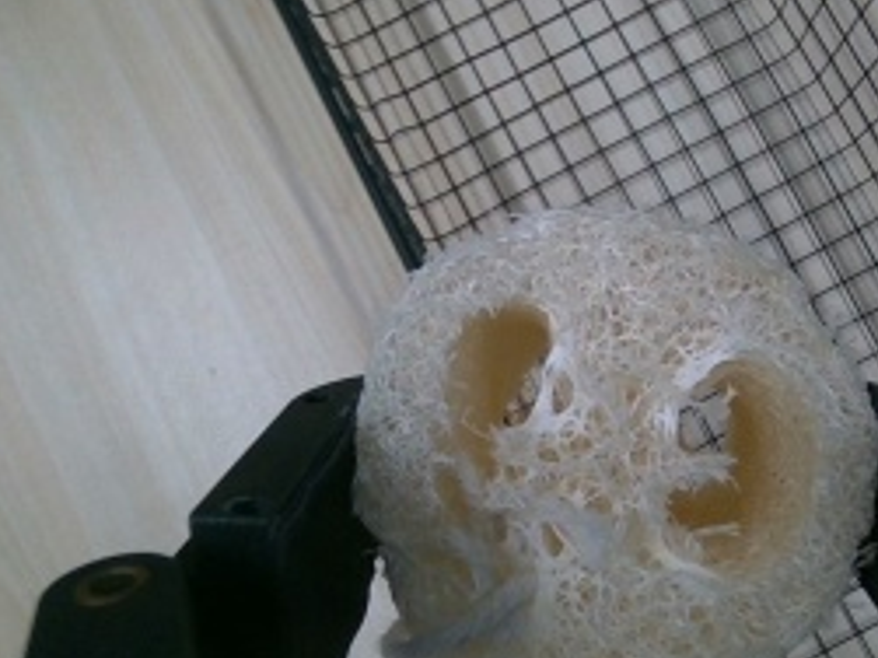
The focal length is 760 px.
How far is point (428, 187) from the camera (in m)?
0.264
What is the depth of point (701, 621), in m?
0.078
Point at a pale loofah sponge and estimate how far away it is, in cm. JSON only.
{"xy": [617, 558], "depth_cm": 7.8}
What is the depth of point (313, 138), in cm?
26.7
